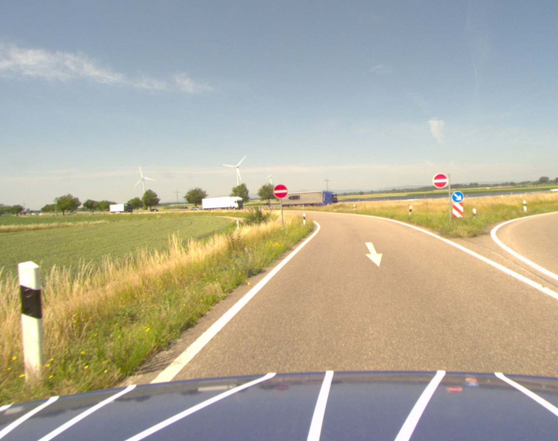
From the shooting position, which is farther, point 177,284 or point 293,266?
point 293,266

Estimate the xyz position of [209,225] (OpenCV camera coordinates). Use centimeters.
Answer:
(-802, 57, 4223)

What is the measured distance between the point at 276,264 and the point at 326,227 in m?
16.0

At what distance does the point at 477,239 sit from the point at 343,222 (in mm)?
17401

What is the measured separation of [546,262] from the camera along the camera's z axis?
24.9ft

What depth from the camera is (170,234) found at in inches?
1398

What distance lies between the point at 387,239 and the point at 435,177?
503 centimetres

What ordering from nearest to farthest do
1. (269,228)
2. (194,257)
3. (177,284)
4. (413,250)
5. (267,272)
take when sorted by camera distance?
(177,284), (267,272), (194,257), (413,250), (269,228)

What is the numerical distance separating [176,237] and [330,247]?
72.0 feet

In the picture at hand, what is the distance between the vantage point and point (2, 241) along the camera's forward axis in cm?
3666

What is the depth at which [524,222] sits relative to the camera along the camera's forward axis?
60.3 ft

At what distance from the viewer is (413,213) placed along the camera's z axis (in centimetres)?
2433

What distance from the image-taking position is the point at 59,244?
32.5 metres

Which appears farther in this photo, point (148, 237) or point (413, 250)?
point (148, 237)

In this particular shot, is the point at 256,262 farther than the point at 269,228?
No

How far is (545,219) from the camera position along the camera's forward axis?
20.2 m

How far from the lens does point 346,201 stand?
6875cm

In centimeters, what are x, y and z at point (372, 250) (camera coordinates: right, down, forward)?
(335, 104, 1128)

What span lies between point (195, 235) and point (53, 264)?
12.1 m

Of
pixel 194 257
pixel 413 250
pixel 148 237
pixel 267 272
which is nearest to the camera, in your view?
pixel 267 272

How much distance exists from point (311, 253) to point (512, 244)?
7.17 metres

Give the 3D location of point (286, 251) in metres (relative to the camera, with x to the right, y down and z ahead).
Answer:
(0.40, 1.10, 12.00)

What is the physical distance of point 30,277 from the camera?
61.0 ft
